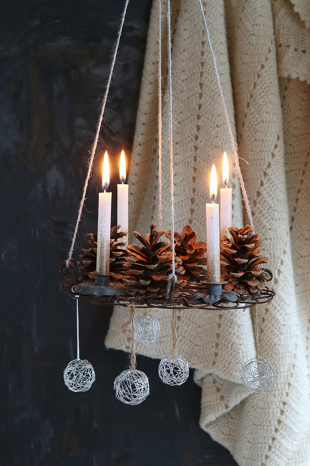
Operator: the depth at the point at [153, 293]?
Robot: Around 55.8 centimetres
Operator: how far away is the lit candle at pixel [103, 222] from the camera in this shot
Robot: Around 58.5 centimetres
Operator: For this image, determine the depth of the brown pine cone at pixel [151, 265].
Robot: Around 55.7 centimetres
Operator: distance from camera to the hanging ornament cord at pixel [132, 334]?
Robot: Around 60.3 centimetres
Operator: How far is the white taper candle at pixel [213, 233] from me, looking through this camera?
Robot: Around 58.2 centimetres
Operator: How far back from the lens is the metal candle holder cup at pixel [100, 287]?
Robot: Around 55.4 centimetres
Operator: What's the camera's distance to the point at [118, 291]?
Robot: Around 56.2 centimetres
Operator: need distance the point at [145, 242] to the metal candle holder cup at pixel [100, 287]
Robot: Around 6.1 centimetres
